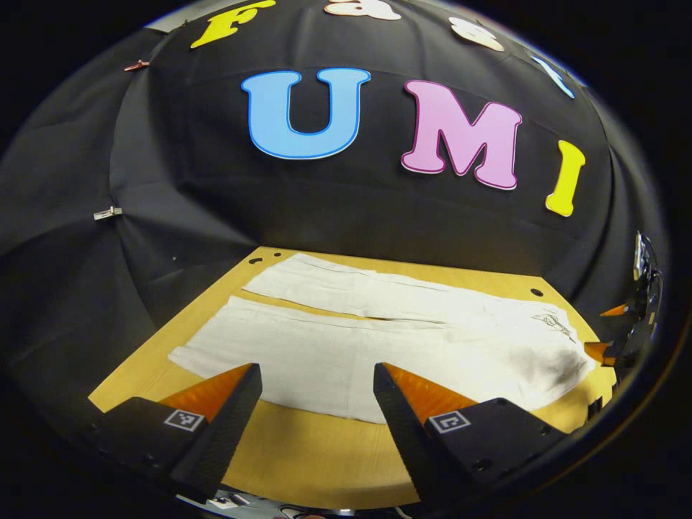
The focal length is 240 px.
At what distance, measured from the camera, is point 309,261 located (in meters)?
0.69

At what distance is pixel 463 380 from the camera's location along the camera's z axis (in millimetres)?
304

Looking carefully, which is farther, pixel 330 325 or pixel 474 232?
pixel 474 232

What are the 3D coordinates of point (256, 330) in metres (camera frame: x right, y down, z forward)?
(-0.168, 0.154, 0.395)

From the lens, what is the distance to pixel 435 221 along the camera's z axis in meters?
0.61

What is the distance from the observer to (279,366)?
0.32 m

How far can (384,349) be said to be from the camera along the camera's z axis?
1.246 ft

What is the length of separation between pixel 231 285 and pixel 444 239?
2.000 ft

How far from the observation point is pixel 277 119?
1.548ft

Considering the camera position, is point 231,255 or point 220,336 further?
point 231,255

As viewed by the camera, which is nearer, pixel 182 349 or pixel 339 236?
pixel 182 349

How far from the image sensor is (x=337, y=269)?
653mm

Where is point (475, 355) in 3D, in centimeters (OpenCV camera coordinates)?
(25.6, 20.4, 36.0)

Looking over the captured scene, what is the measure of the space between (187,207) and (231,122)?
0.34 meters

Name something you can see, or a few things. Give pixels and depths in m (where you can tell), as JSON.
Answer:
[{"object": "white trousers", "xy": [379, 339], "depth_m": 0.406}, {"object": "wooden table", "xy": [307, 461]}]

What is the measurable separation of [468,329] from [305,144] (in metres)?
0.62

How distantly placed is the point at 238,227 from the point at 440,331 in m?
0.65

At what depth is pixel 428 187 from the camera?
553 mm
